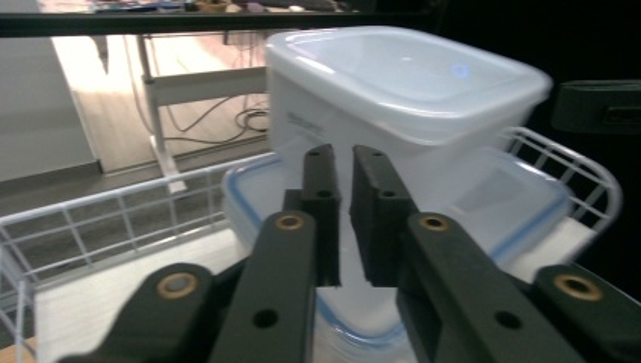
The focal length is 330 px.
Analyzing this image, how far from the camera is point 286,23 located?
3.682 feet

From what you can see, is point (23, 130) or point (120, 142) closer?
point (23, 130)

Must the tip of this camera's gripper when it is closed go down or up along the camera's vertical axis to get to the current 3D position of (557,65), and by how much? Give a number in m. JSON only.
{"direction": "up", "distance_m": 0.341}

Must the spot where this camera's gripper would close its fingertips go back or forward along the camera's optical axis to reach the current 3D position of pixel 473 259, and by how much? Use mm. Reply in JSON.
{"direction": "back", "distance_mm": 47}

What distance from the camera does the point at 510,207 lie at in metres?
0.20

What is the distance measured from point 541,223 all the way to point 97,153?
5.498ft

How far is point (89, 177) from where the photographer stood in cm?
143.4

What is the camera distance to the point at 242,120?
205.1cm

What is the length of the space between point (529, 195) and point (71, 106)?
5.075ft

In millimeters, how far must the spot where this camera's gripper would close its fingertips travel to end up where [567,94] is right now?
153

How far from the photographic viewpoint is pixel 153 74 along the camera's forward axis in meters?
1.53

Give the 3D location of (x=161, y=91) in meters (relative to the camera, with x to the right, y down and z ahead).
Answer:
(-0.715, -0.404, 1.463)

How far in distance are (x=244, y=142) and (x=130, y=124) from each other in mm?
622

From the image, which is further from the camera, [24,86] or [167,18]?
[24,86]

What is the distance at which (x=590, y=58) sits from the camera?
88.8cm

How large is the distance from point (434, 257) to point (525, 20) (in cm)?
122.7

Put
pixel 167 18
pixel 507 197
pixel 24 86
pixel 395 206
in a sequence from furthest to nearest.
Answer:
pixel 24 86, pixel 167 18, pixel 507 197, pixel 395 206

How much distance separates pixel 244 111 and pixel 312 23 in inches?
42.43

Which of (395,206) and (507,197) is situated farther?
(507,197)

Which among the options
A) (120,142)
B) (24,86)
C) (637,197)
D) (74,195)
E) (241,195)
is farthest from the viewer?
(120,142)

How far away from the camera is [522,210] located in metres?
0.20

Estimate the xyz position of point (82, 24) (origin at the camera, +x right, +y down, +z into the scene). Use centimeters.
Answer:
(-52.1, -34.3, 71.2)

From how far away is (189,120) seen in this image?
6.383 feet

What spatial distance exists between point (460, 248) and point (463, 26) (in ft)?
4.37

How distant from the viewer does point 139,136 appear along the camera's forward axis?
172.8cm

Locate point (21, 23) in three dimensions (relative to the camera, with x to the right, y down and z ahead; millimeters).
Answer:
(-595, -315, 651)

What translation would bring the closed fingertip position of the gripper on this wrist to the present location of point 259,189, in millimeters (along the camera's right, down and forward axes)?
(-44, 3, 69)
